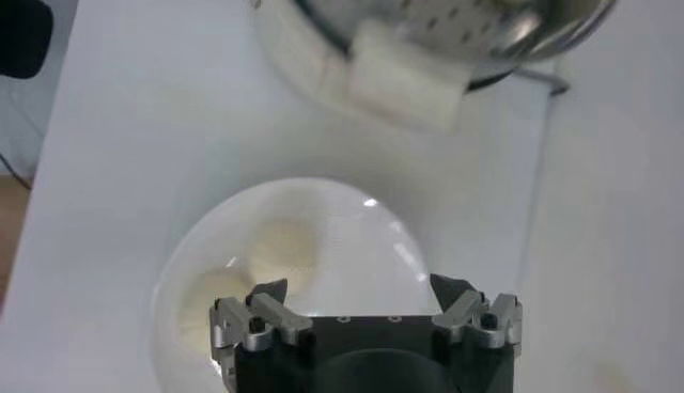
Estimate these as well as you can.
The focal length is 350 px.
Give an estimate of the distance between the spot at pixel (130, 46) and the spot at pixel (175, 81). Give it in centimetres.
5.2 centimetres

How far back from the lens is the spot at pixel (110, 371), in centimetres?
34.5 centimetres

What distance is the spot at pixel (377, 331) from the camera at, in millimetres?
153 millimetres

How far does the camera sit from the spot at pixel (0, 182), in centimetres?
82.1 centimetres

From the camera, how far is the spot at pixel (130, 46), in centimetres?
34.9 centimetres

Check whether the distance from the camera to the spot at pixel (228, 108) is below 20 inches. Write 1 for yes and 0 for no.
1

